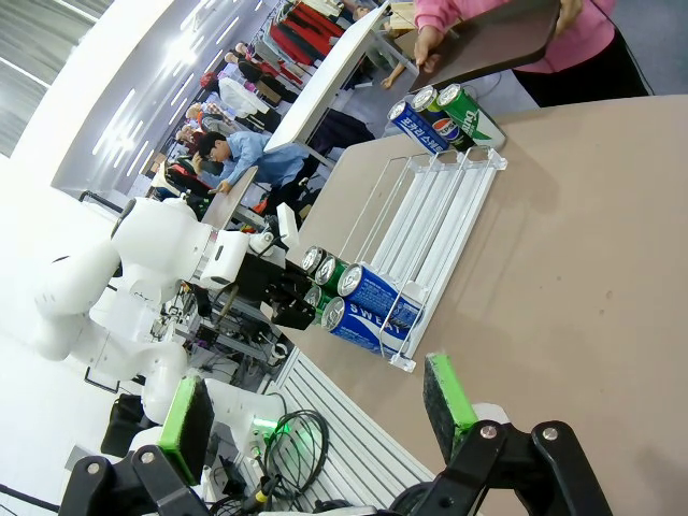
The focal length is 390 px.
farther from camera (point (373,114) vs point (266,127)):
Point (266,127)
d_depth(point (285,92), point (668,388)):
4.84 meters
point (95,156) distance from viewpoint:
4.04 meters
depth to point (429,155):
0.81 meters
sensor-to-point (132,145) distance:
4.67 meters
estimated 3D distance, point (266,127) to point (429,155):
4.11 meters
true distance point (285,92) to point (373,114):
2.08 meters
